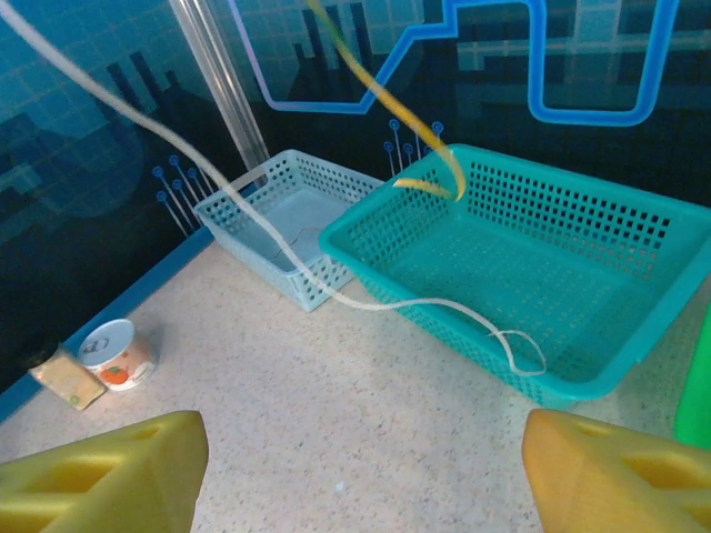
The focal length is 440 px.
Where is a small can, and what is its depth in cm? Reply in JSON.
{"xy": [117, 354], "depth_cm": 53.2}
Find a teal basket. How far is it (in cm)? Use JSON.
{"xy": [586, 263], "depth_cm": 52.7}
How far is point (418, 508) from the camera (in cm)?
38.3
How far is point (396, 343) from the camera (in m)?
0.519
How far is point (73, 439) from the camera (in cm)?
52.9
